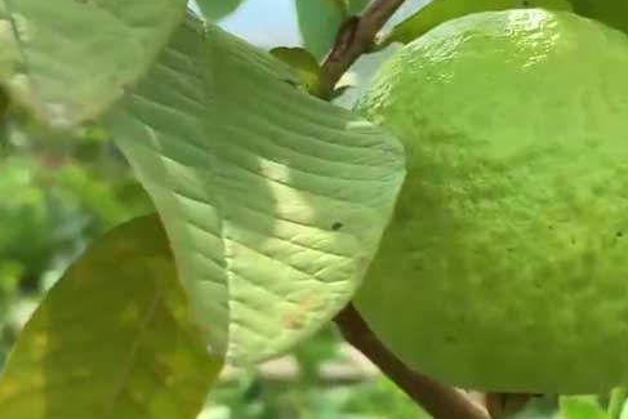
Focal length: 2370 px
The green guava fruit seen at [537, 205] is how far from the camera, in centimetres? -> 49.0 cm
